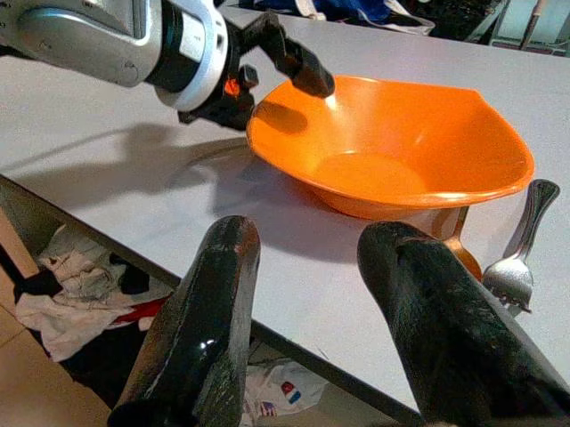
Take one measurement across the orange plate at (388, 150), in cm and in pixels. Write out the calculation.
Real span ≈ 17.8 cm
Opposite edges: (247, 136), (533, 165)
Span in pixels = sqrt((533 - 247)^2 + (165 - 136)^2) = 287 px
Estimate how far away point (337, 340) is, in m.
0.176
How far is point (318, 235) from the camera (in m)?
0.238
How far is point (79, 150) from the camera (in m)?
0.324
